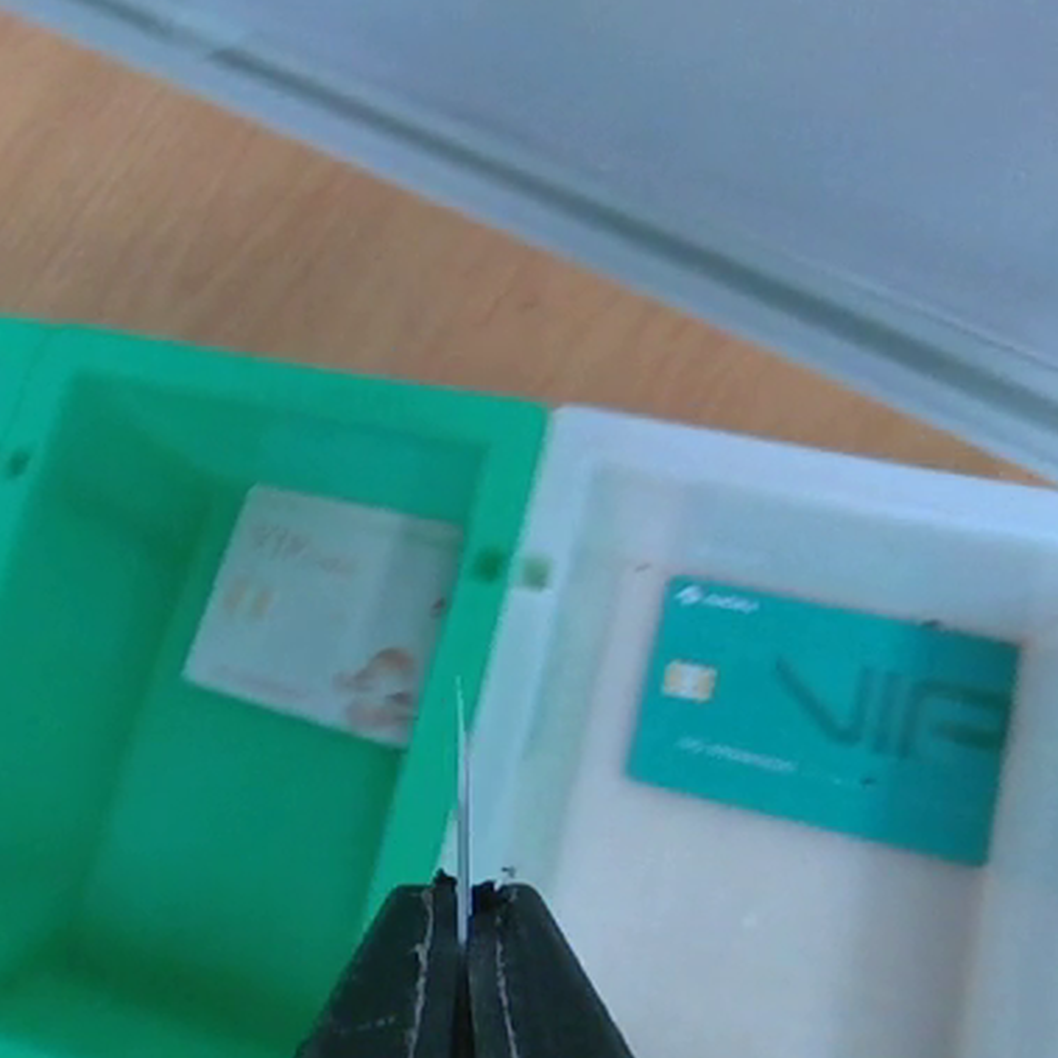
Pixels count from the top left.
- the teal card size along longest axis: 84 millimetres.
- the teal card width across: 52 millimetres.
- the teal card camera range: 263 millimetres.
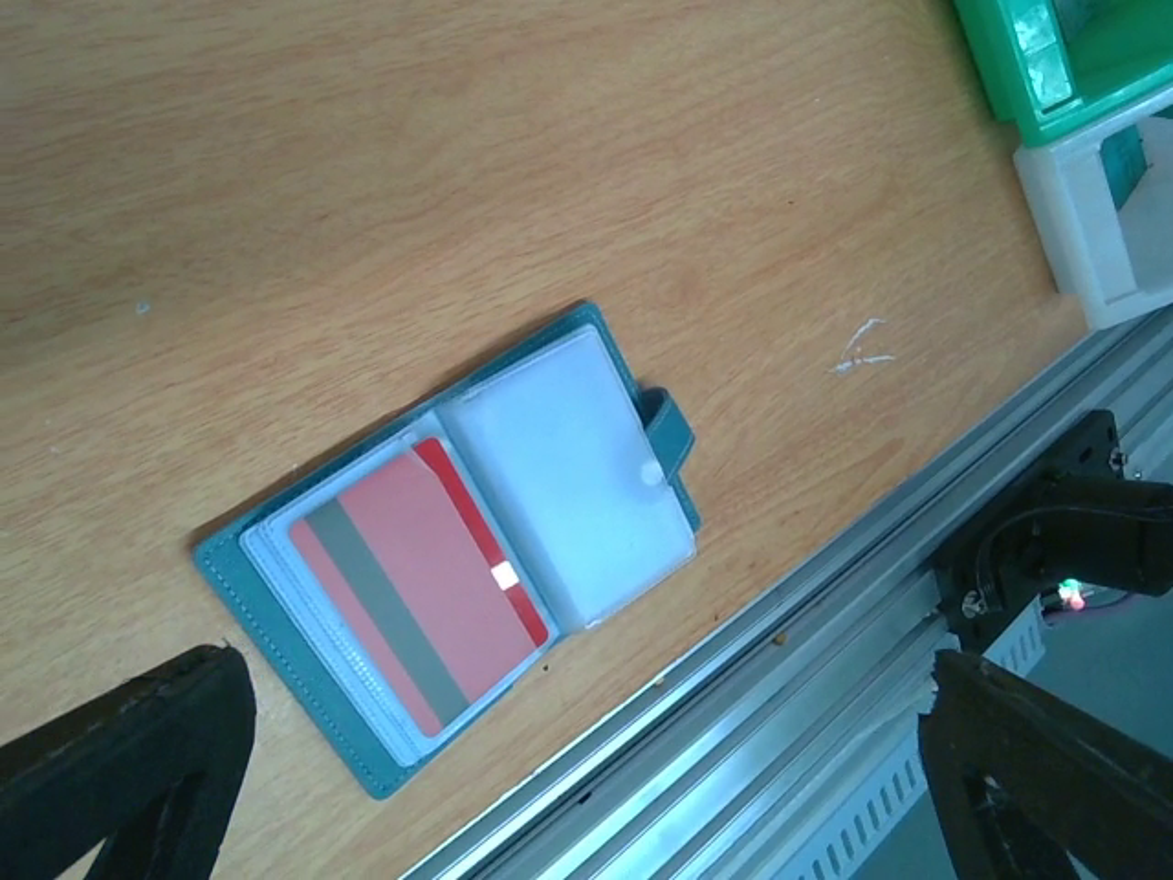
- the red credit card width across: 53 millimetres.
- the red credit card camera range: 227 millimetres.
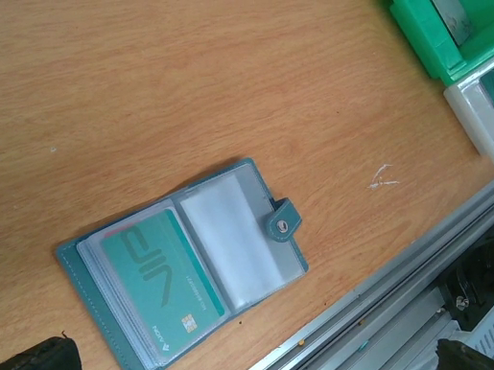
- the card holder width across: 98 millimetres.
- the card holder camera range: 251 millimetres.
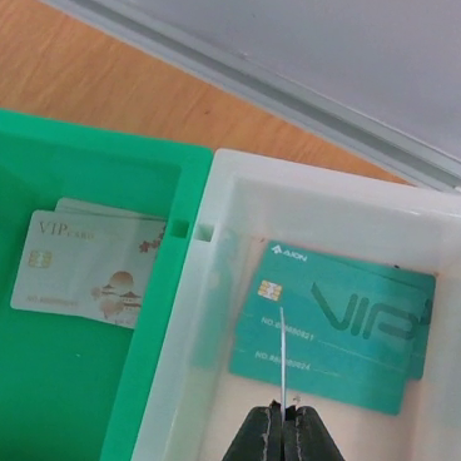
- the teal card camera range: 246 millimetres.
